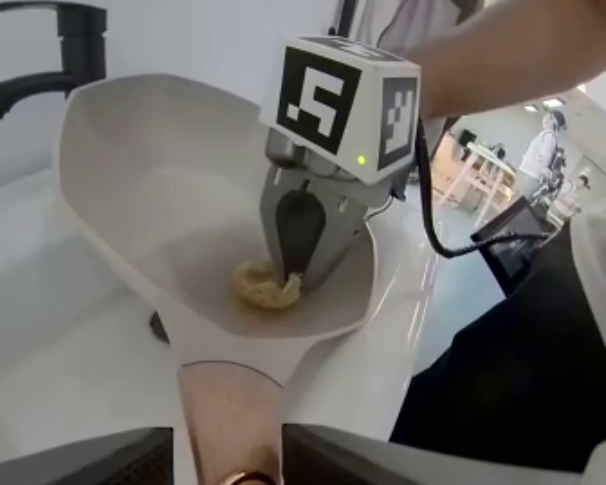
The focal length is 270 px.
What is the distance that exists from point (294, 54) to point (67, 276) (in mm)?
234

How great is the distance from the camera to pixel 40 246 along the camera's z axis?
0.172m

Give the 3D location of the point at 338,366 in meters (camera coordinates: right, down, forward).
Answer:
(0.030, 0.092, 0.196)

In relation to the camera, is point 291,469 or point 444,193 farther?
point 444,193

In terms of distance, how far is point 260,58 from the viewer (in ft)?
1.632

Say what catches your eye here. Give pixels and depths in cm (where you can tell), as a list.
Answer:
- matte black faucet (83, 47)
- cream pan (154, 170): 28.1 cm
- copper-coloured handle (231, 406)

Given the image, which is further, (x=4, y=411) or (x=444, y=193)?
(x=444, y=193)

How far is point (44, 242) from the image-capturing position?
0.578 feet

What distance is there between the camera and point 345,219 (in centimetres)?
21.4

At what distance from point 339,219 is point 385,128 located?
0.081 m

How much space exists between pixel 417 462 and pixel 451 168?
11.823ft

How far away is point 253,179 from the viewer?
13.59 inches

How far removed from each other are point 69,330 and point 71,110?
17.4 cm

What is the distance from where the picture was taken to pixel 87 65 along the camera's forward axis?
179 mm

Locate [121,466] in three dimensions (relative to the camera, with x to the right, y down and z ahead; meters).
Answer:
(-0.042, 0.055, 0.042)

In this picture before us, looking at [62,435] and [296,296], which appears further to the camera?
[296,296]

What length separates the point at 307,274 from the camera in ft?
0.795

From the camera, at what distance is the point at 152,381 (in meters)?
0.149
